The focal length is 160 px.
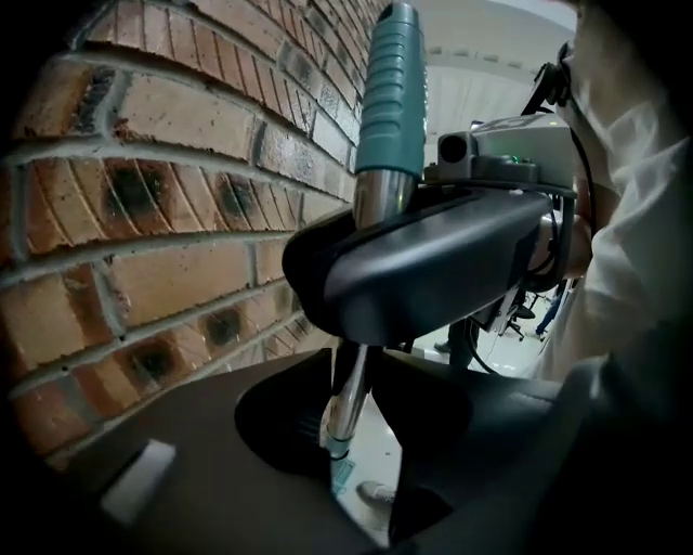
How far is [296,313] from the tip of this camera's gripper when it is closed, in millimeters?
157

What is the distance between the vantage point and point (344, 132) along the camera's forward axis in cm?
24.5

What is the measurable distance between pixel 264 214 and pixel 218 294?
0.089 m

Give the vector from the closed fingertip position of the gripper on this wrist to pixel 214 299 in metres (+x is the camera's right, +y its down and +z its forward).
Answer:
(-0.125, -0.030, 0.009)

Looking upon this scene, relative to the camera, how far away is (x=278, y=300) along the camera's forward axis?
198mm

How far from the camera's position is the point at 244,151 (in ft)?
0.358

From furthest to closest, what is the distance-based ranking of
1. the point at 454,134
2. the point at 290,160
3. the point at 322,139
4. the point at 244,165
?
1. the point at 322,139
2. the point at 290,160
3. the point at 244,165
4. the point at 454,134

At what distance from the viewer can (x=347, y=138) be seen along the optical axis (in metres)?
0.257

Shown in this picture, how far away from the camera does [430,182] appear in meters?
0.118

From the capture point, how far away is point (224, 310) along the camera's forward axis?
0.130 m

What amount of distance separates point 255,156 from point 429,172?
157mm

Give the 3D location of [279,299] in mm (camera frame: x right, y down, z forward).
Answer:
(-89, 35, 200)

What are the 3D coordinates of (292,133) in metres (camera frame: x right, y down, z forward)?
(-0.064, -0.161, 0.149)

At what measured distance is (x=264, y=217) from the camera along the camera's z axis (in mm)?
152

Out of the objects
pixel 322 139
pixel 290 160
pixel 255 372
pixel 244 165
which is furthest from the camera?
pixel 322 139

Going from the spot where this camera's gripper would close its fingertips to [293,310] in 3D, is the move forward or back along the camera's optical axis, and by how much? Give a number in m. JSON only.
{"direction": "forward", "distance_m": 0.122}

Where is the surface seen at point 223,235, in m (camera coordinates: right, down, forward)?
(-0.106, -0.031, 0.117)

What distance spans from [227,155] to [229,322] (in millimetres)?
150

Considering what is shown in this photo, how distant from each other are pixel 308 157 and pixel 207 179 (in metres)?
0.135

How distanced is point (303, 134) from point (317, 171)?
55mm

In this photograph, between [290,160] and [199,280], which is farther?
[290,160]

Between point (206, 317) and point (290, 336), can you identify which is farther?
point (290, 336)

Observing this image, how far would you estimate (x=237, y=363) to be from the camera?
0.486 ft

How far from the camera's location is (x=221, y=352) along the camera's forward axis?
5.07 inches

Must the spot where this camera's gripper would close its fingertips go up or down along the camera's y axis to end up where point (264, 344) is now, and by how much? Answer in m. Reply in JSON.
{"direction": "down", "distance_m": 0.038}

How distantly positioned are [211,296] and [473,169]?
0.235 meters

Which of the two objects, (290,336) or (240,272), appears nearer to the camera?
(240,272)
